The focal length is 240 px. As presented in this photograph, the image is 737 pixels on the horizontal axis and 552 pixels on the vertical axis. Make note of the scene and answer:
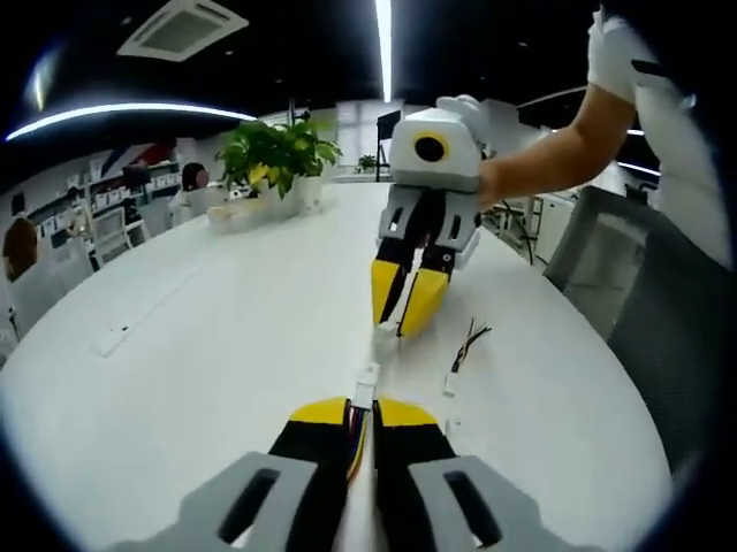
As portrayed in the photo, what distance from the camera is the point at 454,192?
0.625 feet

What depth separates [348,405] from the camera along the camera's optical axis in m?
0.106

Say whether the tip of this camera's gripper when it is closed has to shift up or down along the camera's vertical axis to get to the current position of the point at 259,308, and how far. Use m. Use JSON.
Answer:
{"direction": "up", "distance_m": 0.025}

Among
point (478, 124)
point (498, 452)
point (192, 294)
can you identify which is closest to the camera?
point (498, 452)

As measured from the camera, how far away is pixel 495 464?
0.097 meters

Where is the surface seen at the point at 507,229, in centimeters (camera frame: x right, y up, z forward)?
(194.6, 77.6, 286.4)

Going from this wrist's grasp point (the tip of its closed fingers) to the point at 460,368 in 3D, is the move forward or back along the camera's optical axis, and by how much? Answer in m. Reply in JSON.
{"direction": "forward", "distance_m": 0.046}

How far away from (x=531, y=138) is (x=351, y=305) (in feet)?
19.072

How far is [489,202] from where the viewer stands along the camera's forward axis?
232mm

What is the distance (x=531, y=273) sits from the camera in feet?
1.040

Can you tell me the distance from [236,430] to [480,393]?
6.64 inches

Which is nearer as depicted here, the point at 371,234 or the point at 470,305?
the point at 470,305

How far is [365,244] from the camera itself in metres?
0.425

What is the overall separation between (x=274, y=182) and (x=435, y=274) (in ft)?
1.828

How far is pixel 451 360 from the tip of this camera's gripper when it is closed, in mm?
91

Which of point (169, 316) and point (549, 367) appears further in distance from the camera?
point (169, 316)

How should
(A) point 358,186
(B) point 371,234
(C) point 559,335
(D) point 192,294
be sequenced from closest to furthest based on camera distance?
(C) point 559,335 < (D) point 192,294 < (B) point 371,234 < (A) point 358,186

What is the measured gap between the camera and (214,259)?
398 millimetres

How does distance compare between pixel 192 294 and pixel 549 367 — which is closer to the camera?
pixel 549 367

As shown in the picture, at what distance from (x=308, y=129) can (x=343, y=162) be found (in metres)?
5.098

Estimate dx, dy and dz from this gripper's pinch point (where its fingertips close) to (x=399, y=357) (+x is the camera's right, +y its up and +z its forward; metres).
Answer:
(0.029, -0.006, 0.061)

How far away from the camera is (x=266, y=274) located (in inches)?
13.00

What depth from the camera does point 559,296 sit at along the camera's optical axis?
0.833ft

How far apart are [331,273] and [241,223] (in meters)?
0.436

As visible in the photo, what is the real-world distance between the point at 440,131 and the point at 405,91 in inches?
219.80

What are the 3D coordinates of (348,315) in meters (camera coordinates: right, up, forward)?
(-0.017, -0.029, 0.238)

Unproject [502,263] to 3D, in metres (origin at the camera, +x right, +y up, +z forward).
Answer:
(0.221, 0.036, 0.347)
